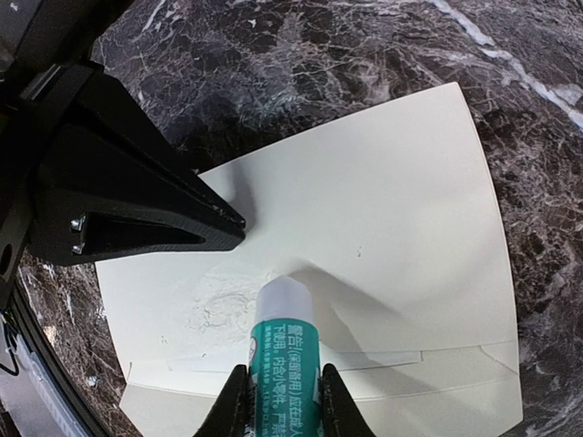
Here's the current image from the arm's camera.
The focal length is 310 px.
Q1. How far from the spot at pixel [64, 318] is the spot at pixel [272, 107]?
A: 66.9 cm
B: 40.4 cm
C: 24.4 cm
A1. C: 24.4 cm

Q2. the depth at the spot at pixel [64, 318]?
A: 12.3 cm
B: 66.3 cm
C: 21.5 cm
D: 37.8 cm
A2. C: 21.5 cm

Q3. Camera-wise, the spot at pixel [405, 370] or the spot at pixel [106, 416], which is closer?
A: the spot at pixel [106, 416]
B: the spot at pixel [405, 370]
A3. B: the spot at pixel [405, 370]

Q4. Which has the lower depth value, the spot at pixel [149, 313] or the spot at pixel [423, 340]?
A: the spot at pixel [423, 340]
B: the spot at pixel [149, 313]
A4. A: the spot at pixel [423, 340]

